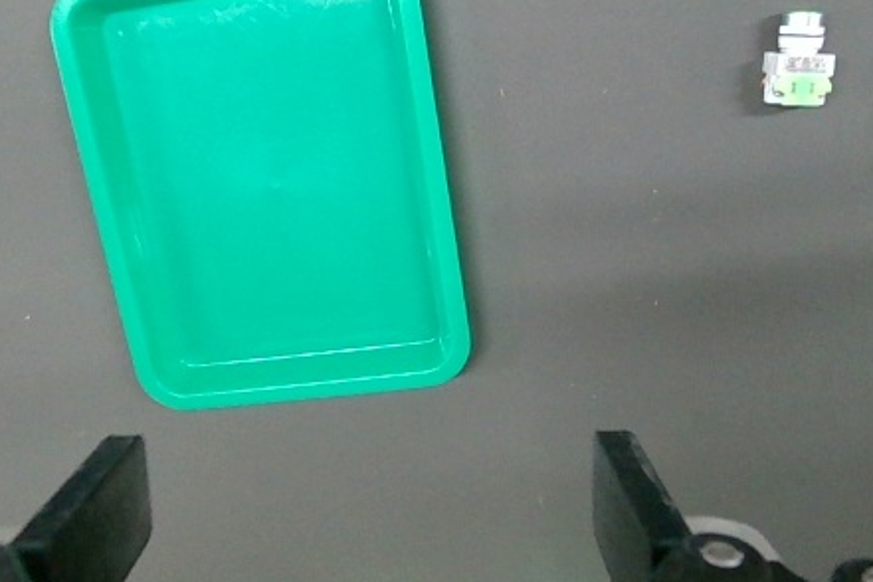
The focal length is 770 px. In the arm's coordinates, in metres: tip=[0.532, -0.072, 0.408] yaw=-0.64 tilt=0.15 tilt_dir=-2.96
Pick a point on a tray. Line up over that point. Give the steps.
Tray: pixel (250, 88)
Where the gripper would land: (465, 168)
Offset right in the picture ~ -0.158 m
Offset up in the picture ~ 0.062 m
Picture right, in the arm's axes = (cos(yaw), sin(yaw)) = (cos(-0.64), sin(-0.64)) = (0.802, -0.597)
Picture up, in the arm's axes = (-sin(yaw), cos(yaw)) = (0.597, 0.802)
Move = offset right * picture right + offset up * picture up = -0.158 * (0.802, -0.597) + 0.062 * (0.597, 0.802) = (-0.090, 0.144) m
Goal = tip + move = (0.532, -0.072) + (-0.090, 0.144) = (0.442, 0.072) m
Length of the move = sqrt((-0.090)**2 + 0.144**2) = 0.170 m
Lined up to begin with (within 0.02 m)? 0.170 >= 0.02, so no
